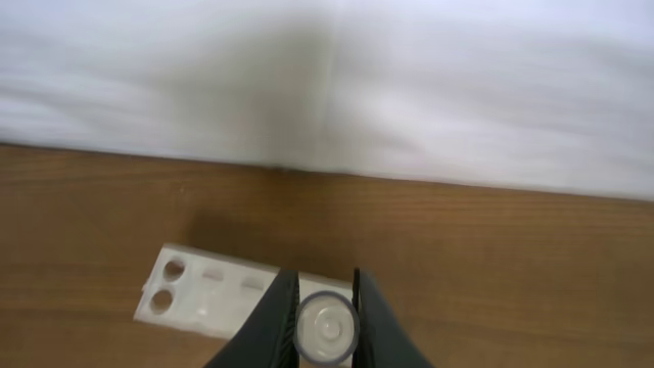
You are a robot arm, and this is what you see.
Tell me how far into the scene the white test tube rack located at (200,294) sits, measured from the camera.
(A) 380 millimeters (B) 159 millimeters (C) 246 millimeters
(C) 246 millimeters

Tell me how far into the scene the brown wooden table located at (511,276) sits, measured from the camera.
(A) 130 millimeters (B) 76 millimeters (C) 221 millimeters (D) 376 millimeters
(D) 376 millimeters

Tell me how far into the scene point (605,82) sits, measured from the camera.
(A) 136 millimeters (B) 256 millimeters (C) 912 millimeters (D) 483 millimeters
(B) 256 millimeters

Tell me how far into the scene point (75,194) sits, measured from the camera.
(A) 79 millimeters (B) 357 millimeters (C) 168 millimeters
(B) 357 millimeters

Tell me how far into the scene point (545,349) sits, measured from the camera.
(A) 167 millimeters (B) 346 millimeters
(B) 346 millimeters

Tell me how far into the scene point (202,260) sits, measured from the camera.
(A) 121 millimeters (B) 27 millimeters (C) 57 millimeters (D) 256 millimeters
(D) 256 millimeters

